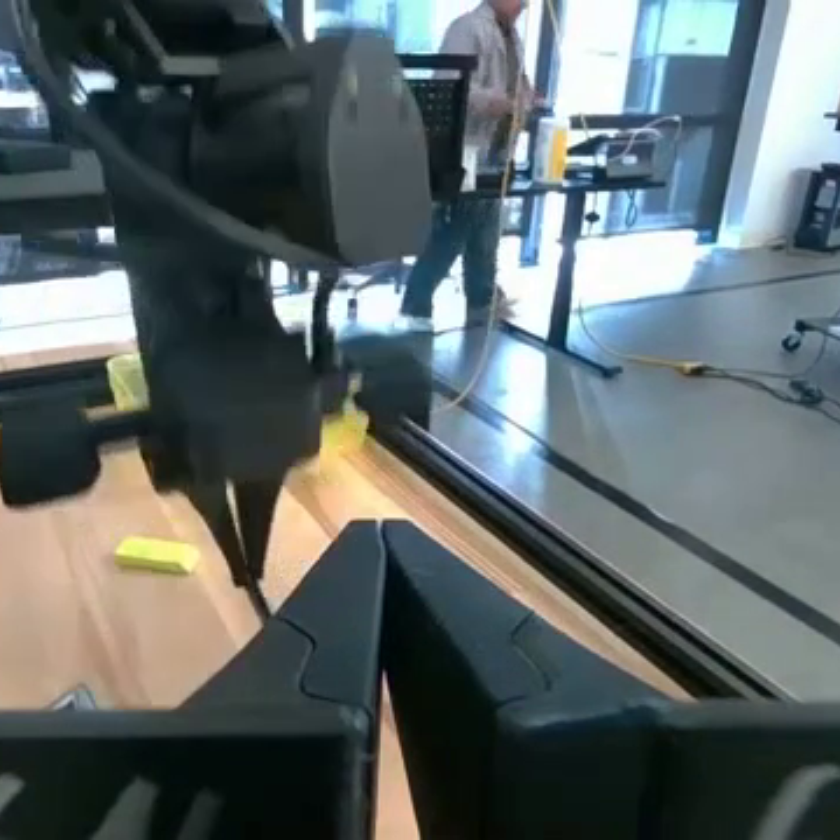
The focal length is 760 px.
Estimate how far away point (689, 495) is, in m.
2.221
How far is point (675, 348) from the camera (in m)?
3.375
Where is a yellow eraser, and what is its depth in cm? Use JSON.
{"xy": [152, 556], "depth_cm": 45.5}
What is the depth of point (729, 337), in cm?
354.7
